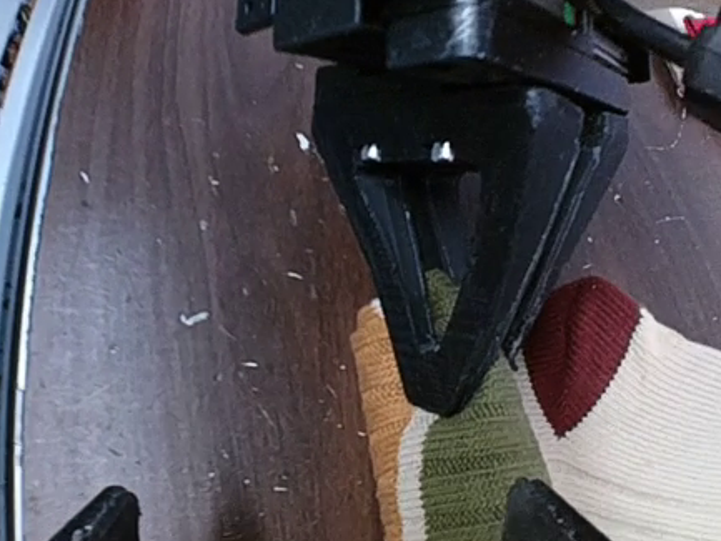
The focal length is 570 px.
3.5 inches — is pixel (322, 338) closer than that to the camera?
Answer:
No.
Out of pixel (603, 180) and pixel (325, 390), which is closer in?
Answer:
Pixel (603, 180) is the nearer one.
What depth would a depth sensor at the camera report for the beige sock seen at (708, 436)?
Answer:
About 6.4 inches.
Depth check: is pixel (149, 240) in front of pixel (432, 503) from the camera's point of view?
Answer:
No.
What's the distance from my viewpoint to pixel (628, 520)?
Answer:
Its depth is about 6.0 inches.
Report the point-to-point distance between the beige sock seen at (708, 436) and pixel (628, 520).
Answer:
Around 1.7 inches.
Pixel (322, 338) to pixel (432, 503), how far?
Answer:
I'd say 2.4 inches.
